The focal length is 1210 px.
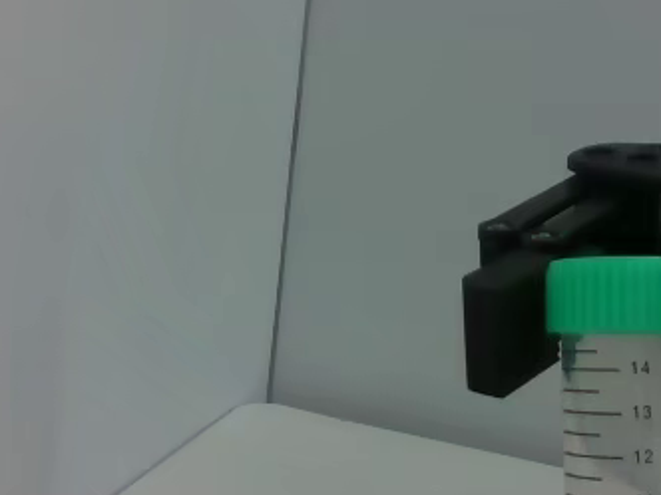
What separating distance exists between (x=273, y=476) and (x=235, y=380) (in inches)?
3.93

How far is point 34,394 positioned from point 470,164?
1.130 feet

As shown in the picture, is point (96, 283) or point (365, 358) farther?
point (365, 358)

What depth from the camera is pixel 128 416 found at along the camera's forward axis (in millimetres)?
657

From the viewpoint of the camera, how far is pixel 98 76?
1.839 ft

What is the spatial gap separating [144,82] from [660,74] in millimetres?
324

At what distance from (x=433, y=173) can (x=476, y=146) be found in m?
0.03

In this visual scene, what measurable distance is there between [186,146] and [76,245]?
11.2 cm

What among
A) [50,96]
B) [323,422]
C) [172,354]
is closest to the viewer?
[50,96]

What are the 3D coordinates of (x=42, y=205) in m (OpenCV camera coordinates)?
(-0.127, -0.018, 0.537)

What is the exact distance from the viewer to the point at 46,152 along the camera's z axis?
533mm

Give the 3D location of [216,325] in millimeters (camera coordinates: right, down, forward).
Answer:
(-71, 48, 746)

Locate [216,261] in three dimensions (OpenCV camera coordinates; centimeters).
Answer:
(-6.9, 0.8, 72.8)

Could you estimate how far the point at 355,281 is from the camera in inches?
32.57

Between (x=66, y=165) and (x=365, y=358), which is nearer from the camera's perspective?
(x=66, y=165)

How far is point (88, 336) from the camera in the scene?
59.9cm

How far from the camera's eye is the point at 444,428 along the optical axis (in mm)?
824

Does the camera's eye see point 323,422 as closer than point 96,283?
No

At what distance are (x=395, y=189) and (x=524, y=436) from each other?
0.19 meters

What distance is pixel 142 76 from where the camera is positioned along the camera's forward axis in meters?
0.60

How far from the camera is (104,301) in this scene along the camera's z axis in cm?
60.5

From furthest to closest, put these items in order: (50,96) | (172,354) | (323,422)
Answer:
(323,422) > (172,354) > (50,96)

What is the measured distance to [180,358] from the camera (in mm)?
704
